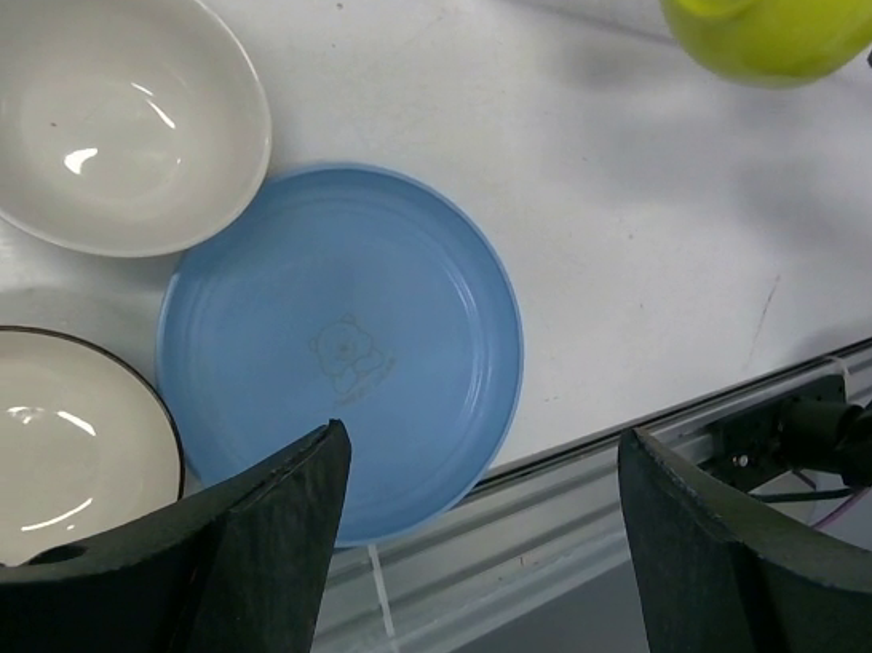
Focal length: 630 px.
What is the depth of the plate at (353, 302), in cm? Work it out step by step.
Physical size ≈ 19.8 cm
Opposite edges: (177, 272), (511, 421)
Apparent size = √((511 − 177)² + (421 − 272)²) = 366 px
Depth = focal length × physical size ÷ apparent size = 630 × 19.8 ÷ 366 = 34.1 cm
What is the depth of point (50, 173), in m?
0.273
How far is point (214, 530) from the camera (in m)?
0.086
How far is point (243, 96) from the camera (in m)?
0.272
